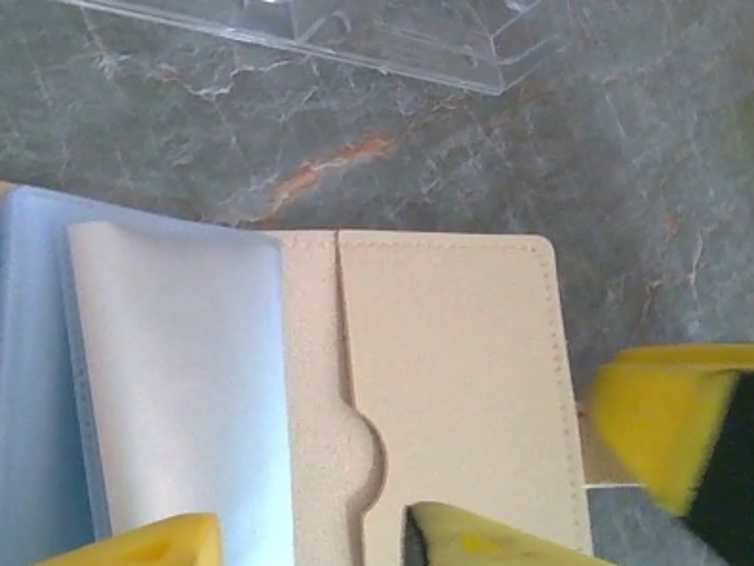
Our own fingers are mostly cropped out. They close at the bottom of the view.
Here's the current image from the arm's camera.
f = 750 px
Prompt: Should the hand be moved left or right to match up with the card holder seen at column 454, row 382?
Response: The card holder seen at column 454, row 382? right.

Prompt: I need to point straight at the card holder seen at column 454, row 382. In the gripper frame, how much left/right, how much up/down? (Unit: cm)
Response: It's 3.3 centimetres right and 2.7 centimetres down.

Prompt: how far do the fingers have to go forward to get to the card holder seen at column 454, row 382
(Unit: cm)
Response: Estimated 7.6 centimetres.

